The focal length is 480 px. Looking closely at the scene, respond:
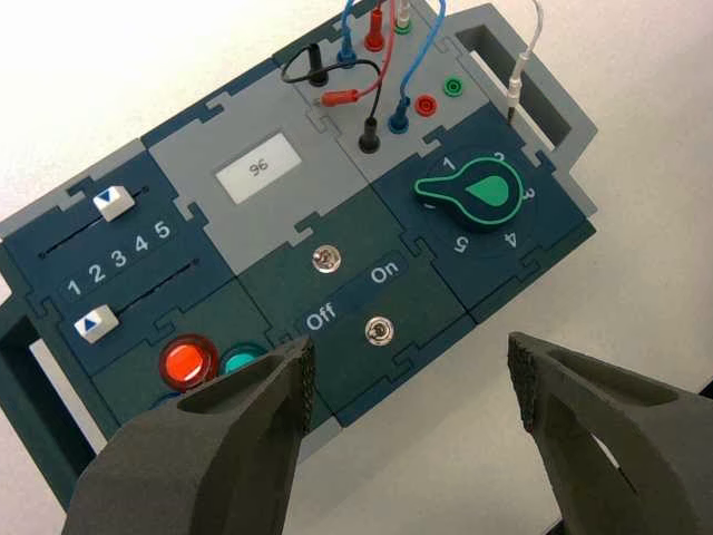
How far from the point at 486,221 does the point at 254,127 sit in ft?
0.516

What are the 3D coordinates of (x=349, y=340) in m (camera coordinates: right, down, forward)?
(-0.004, 0.043, 0.287)

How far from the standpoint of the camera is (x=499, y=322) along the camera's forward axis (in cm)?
37.7

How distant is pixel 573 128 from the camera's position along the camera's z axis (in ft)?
1.028

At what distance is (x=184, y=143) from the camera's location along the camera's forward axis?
0.309 meters

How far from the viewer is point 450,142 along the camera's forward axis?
310mm

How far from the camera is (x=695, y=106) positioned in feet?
1.353

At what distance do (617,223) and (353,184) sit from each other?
23.8 cm

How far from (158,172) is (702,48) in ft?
1.562

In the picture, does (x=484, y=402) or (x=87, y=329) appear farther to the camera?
(x=484, y=402)

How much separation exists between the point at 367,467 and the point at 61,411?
0.668 ft

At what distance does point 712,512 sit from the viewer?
2.59 inches

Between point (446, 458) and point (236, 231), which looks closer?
point (236, 231)

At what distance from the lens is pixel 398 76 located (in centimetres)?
31.9

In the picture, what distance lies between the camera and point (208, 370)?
27.8 centimetres

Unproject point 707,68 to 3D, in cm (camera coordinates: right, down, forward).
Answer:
(31.9, -18.1, 41.9)

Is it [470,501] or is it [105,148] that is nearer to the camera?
[470,501]

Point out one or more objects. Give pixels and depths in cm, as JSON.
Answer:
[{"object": "red button", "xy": [187, 361], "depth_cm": 27.5}]
